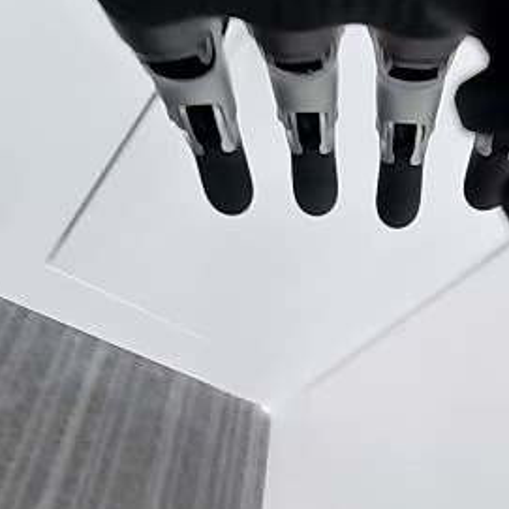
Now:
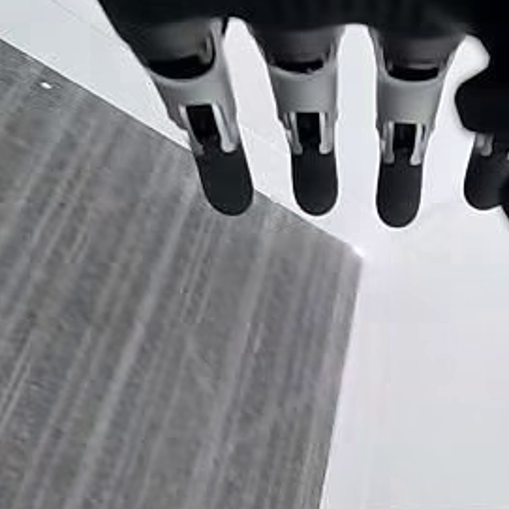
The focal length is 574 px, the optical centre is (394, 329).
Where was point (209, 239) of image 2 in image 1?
[112, 420]
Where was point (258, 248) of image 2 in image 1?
[164, 422]
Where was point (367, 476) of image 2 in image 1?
out of view
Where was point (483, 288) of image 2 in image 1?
[389, 448]
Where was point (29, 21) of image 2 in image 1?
out of view
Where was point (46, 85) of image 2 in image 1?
out of view
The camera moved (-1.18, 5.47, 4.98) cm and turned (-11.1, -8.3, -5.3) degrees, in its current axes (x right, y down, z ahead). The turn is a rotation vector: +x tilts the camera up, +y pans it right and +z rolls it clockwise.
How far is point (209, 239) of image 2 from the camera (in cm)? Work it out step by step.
In image 1: (112, 420)
Lens distortion: small
Without the rotation = (112, 420) rotated by (11.1, 8.3, 5.3) degrees = (209, 285)
Shift in y = 285 − 239 = 46 px
Pixels from centre = 285 − 329 = -44 px
Depth = (focal length × move down − pixels from centre × move ahead) ÷ shift = (574 × 5.47 − (-44) × 4.98) ÷ 46 = (3139.78 − (-219.12)) ÷ 46 = 3358.9 ÷ 46 = 73.0 cm
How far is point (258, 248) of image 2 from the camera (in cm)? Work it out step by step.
In image 1: (164, 422)
Lens distortion: small
Without the rotation = (164, 422) rotated by (11.1, 8.3, 5.3) degrees = (255, 292)
Shift in y = 292 − 248 = 44 px
Pixels from centre = 292 − 329 = -37 px
Depth = (focal length × move down − pixels from centre × move ahead) ÷ shift = (574 × 5.47 − (-37) × 4.98) ÷ 44 = (3139.78 − (-184.26)) ÷ 44 = 3324.04 ÷ 44 = 75.5 cm
